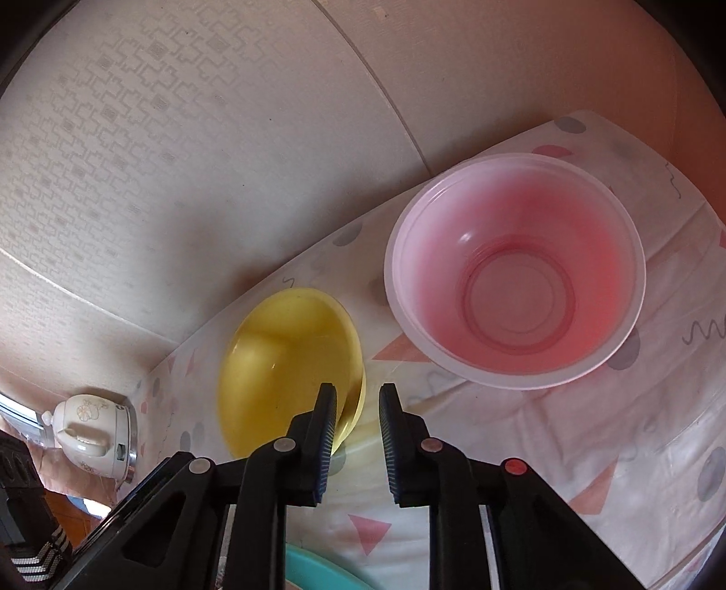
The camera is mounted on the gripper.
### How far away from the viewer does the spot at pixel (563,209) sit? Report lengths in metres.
0.103 metres.

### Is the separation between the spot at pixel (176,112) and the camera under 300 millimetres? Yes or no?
Yes.

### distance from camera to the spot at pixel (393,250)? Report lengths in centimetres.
12.6 centimetres.

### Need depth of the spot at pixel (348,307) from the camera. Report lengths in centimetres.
19.6 centimetres.

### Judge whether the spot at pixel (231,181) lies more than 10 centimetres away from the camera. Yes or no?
Yes.

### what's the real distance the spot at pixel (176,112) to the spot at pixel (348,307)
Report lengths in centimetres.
21.0 centimetres.

